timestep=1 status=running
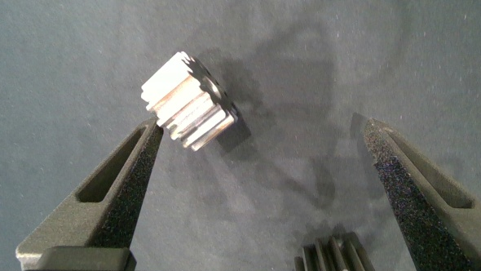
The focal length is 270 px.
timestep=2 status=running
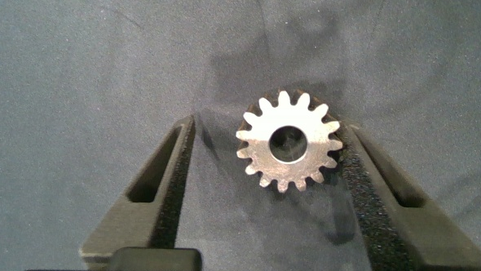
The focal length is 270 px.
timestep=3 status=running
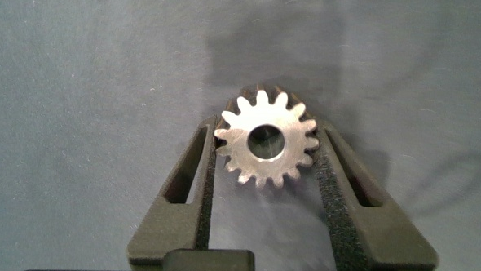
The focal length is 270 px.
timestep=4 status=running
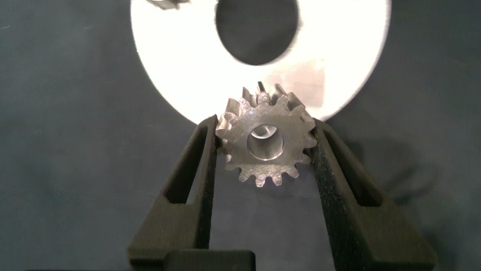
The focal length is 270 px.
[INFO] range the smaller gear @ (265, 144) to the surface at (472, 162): 15.1 cm
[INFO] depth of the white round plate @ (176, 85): 16.0 cm
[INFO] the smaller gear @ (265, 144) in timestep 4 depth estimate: 11.8 cm
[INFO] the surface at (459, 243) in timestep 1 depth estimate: 6.7 cm
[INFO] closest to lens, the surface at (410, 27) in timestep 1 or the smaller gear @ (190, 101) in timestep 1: the smaller gear @ (190, 101) in timestep 1
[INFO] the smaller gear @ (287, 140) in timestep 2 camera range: 12.1 cm
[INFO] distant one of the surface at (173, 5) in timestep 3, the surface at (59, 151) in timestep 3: the surface at (59, 151) in timestep 3
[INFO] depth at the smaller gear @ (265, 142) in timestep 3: 12.4 cm
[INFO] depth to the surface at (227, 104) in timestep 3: 12.5 cm
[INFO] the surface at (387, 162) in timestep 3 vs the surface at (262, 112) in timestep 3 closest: the surface at (262, 112) in timestep 3
